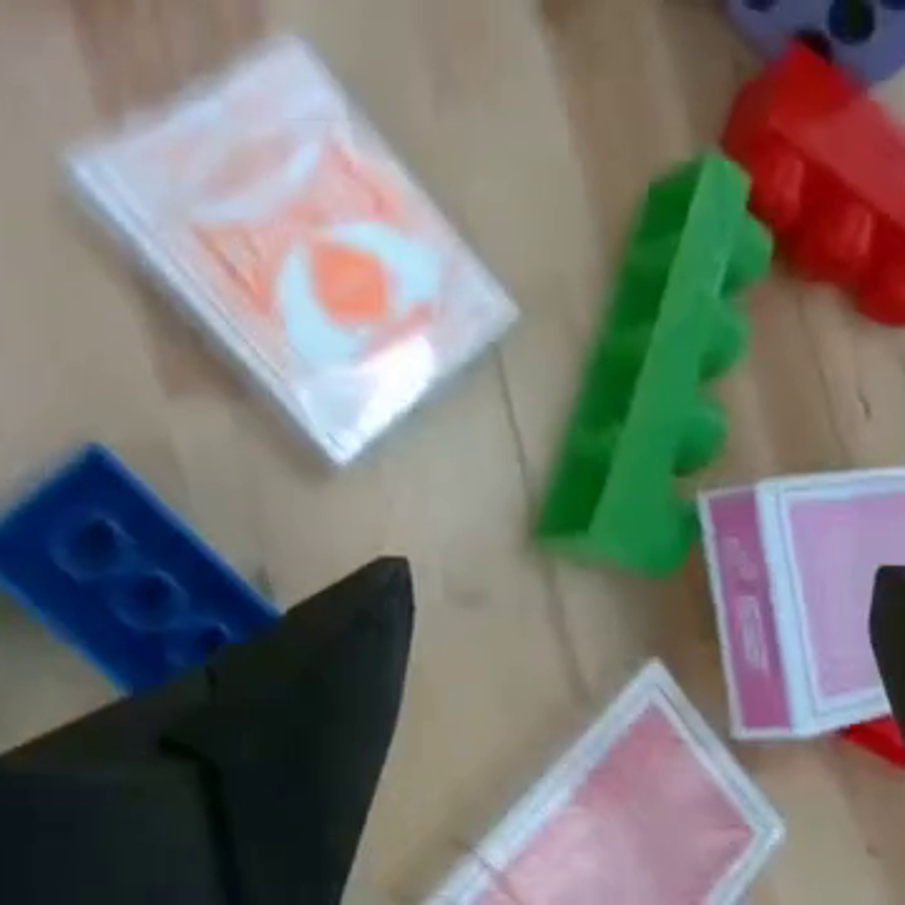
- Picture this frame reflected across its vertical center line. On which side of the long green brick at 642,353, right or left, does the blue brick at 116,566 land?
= right
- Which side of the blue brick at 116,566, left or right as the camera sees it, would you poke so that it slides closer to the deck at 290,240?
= left
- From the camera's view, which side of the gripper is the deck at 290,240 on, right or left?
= left
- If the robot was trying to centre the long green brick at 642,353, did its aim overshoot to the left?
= yes
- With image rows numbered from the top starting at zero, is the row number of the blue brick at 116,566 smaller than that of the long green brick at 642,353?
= no
